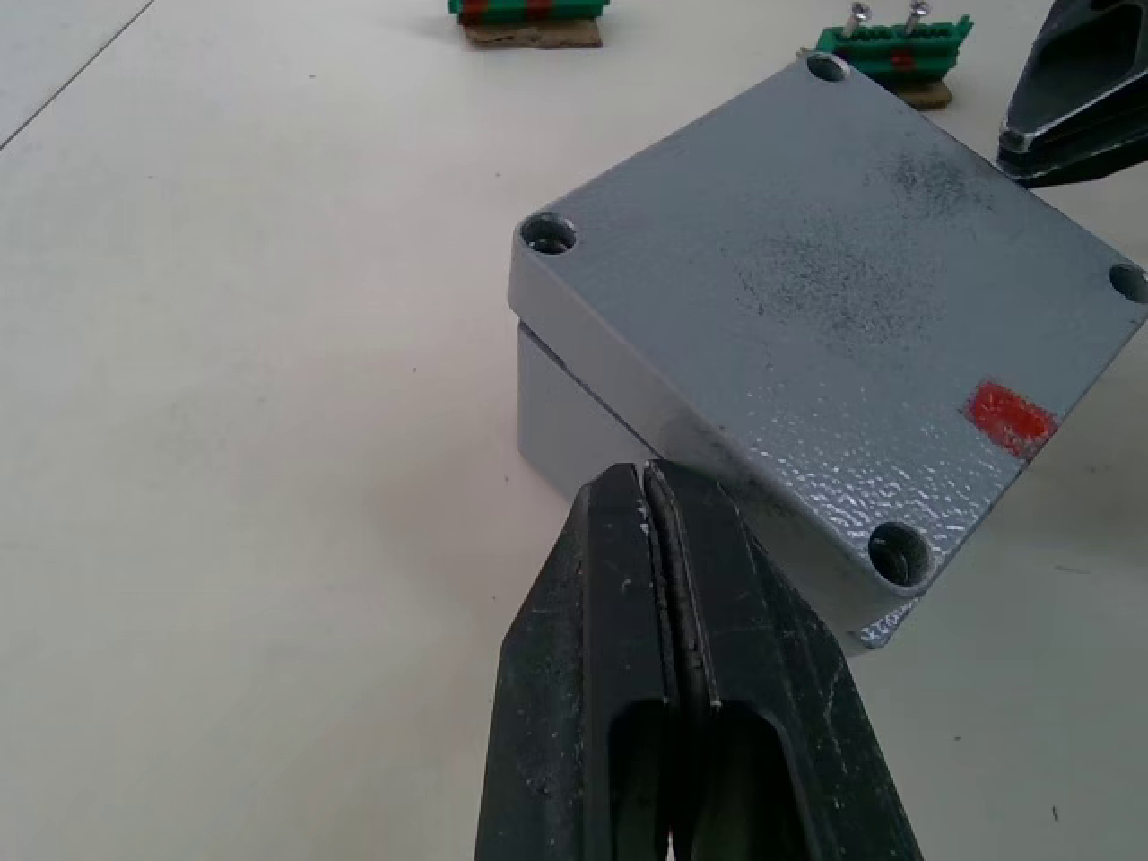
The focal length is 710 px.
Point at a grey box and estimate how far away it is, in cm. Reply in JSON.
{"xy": [808, 304], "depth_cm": 10.1}
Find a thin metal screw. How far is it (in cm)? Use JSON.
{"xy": [847, 31], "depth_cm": 19.5}
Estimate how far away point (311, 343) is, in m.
0.159
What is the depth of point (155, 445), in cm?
14.4
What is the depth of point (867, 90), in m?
0.125
